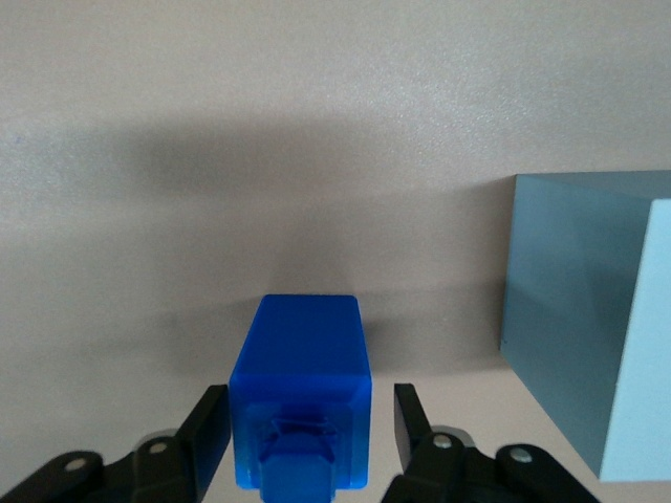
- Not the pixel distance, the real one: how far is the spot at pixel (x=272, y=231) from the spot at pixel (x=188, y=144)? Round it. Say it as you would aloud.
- five centimetres
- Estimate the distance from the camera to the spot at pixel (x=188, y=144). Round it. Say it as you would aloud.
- eighteen centimetres
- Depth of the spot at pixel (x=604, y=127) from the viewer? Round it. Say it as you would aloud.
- eighteen centimetres
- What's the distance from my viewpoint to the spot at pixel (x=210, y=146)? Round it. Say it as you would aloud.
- eighteen centimetres
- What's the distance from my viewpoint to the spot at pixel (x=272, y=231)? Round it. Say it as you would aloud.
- nineteen centimetres
